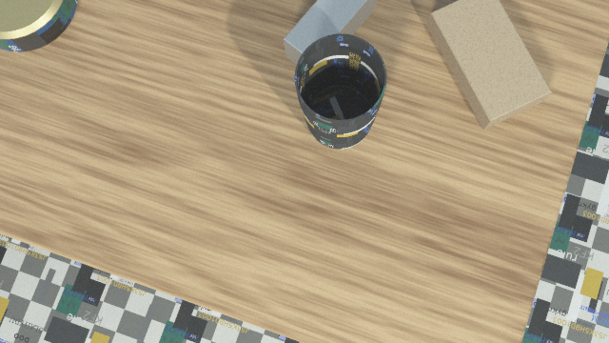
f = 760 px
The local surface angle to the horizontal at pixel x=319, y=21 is 0 degrees.
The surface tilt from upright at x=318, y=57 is 2 degrees.
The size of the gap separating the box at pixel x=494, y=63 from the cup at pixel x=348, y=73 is 0.065 metres.
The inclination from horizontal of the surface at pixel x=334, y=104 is 0 degrees.
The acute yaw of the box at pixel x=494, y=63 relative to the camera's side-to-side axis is 65 degrees.
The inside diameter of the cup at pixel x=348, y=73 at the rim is 0.056 metres.
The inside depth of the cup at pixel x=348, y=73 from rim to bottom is 0.090 metres.
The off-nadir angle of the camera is 12 degrees.
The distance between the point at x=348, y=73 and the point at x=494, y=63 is 0.105 metres.
